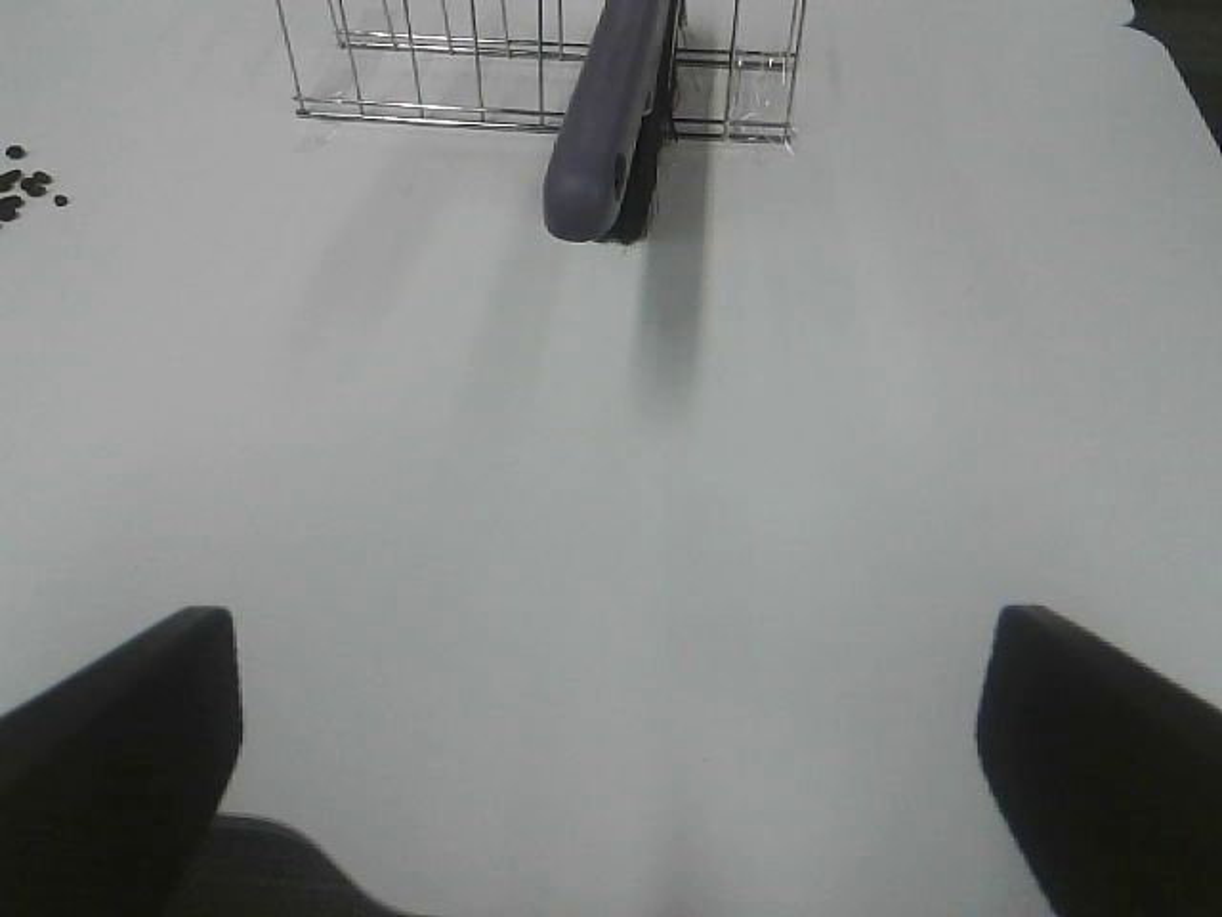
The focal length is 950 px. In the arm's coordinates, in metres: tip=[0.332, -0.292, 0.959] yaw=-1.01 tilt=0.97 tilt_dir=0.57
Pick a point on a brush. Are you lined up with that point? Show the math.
Brush: pixel (611, 117)
Going straight down, the gripper lands: below the picture
Error right in the picture ~ 0.004 m
Error up in the picture ~ 0.251 m
Picture right, in the arm's axes = (cos(yaw), sin(yaw)) = (cos(-1.01), sin(-1.01)) = (0.532, -0.847)
Picture up, in the arm's axes = (-sin(yaw), cos(yaw)) = (0.847, 0.532)
Move = error right * picture right + error up * picture up = 0.004 * (0.532, -0.847) + 0.251 * (0.847, 0.532) = (0.215, 0.130) m
Goal = tip + move = (0.332, -0.292) + (0.215, 0.130) = (0.547, -0.162) m
Distance to move = sqrt(0.215**2 + 0.130**2) = 0.251 m
Lined up (within 0.02 m)? 0.251 >= 0.02, so no
